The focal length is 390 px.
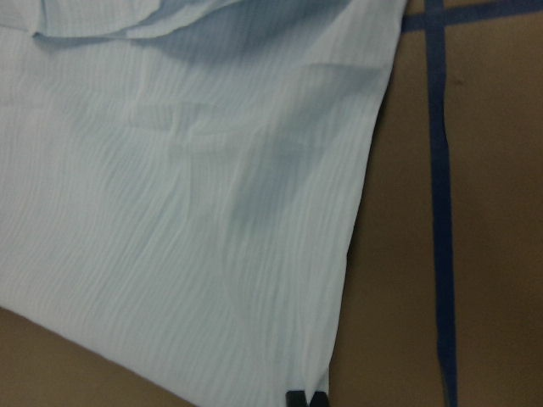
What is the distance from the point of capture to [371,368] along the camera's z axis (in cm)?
22.7

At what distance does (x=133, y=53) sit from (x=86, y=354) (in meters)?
0.215

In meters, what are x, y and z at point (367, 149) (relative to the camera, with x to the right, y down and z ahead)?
(0.054, -0.030, 0.223)

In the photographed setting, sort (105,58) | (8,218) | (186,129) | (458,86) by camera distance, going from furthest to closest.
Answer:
(8,218)
(105,58)
(186,129)
(458,86)

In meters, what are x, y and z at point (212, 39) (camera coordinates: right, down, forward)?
(-0.039, -0.105, 0.254)

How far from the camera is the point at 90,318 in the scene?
0.274 meters

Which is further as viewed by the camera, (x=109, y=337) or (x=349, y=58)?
(x=109, y=337)

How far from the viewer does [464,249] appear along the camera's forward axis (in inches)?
8.39

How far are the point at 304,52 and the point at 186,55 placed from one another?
3.14 inches

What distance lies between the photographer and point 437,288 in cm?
21.7

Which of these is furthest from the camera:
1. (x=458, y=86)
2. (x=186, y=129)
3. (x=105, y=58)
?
(x=105, y=58)

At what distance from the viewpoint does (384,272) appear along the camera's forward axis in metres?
0.225

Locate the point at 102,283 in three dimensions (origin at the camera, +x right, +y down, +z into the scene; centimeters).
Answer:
(-11.8, 5.7, 27.2)

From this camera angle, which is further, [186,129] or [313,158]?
[186,129]

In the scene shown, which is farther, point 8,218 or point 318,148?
point 8,218

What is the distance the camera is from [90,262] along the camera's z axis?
10.92 inches

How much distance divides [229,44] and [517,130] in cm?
17.5

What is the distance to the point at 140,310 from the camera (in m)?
0.260

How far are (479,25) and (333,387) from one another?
222 mm

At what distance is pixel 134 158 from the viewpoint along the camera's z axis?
0.271 meters

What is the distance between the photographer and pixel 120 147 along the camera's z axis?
274 mm

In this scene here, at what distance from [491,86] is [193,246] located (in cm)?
19.7

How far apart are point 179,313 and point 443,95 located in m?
0.205
